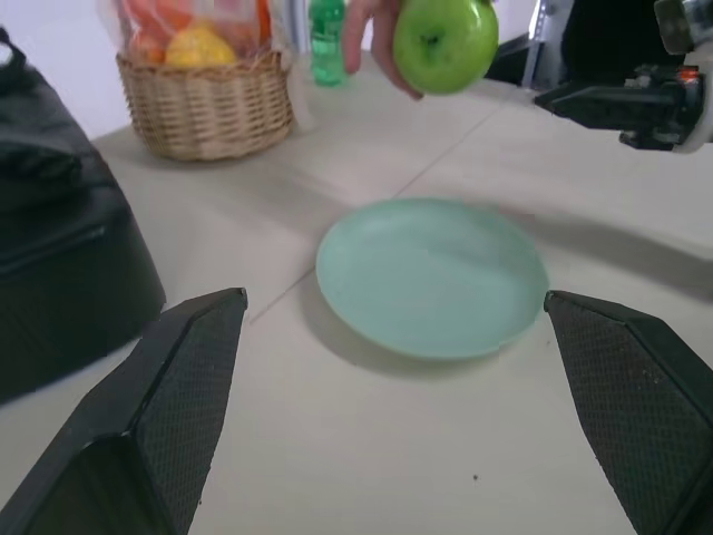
Camera-to-point at 643,276 range, in centimeters? 37.3
How far apart are the point at 150,166 and the point at 196,469 in real space, point to point, in centimeters? 51.0
Report the depth value at the point at 623,318. [centimeters] 7.4
Compute the depth of the point at 684,242 in camera coordinates. [centimeters] 40.7
How far is the point at 341,182 from me, looking through this camera, in centimeters? 48.5
Is the point at 150,166 more distant from the camera than 100 cm? True or false? false
Let me know how far beyond the point at 196,469 the point at 272,259 sits along the viewing direction. [centimeters] 32.2
Between the point at 272,259 and the point at 684,242, how far is it, in centimeters? 38.2
